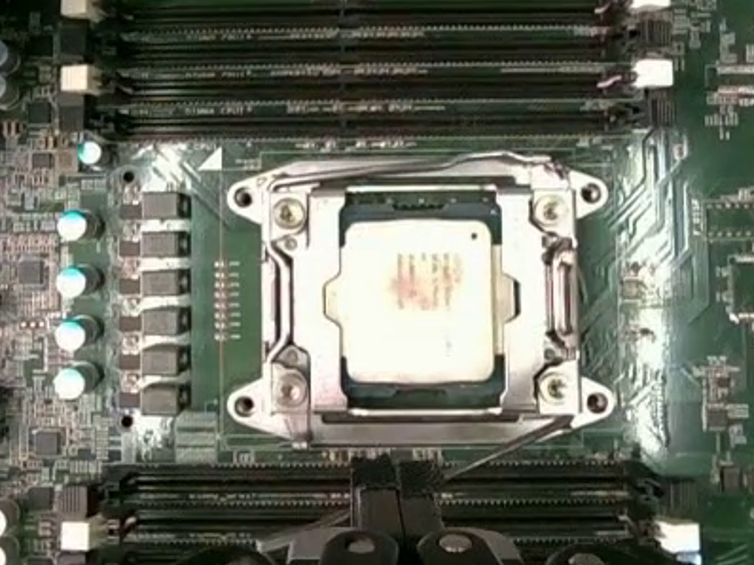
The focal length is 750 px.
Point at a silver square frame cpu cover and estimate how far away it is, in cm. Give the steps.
Position in the image: (569, 298)
Endpoints: (260, 308), (578, 296)
Span in pixels = sqrt((578 - 260)^2 + (308 - 296)^2) = 318 px
Actual span: about 8.4 cm
Distance from the camera = focal length * actual span / span in pixels = 750 * 8.4 / 318 = 19.8 cm
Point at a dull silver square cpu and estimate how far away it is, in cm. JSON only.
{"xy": [410, 296], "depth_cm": 19.4}
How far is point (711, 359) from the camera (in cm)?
20.0
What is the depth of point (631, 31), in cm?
19.3
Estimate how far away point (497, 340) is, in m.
0.195
